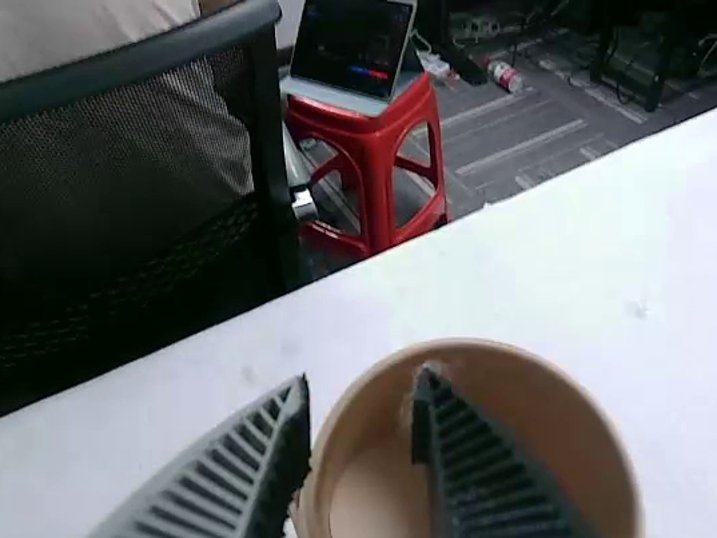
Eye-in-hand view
The estimated depth of the red stool at pixel (x=365, y=158) from the camera is 50 inches.
The scene depth at the chair at pixel (x=92, y=224) is 23 inches.
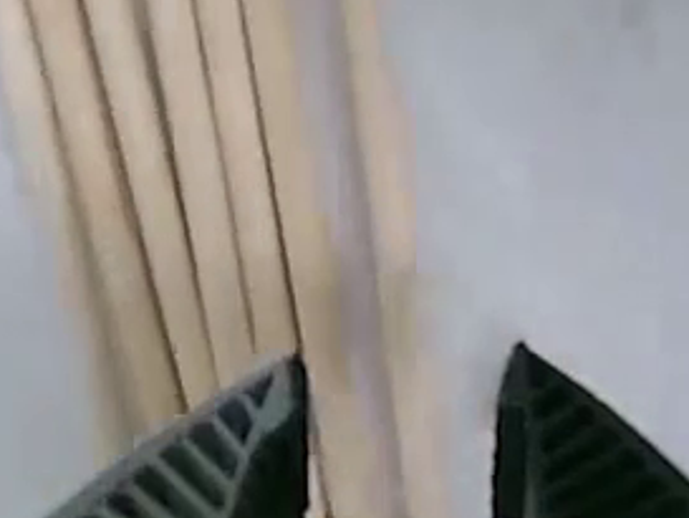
The estimated depth of pixel (x=150, y=337) from the camera is 7 inches.
The scene depth at the loose chopsticks at pixel (x=177, y=69) is 6 inches.
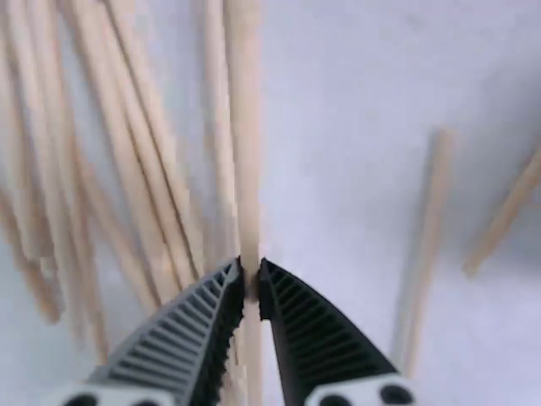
The estimated depth of pixel (x=349, y=79) from the camera is 5 inches.
The scene depth at pixel (x=201, y=118) is 5 inches.
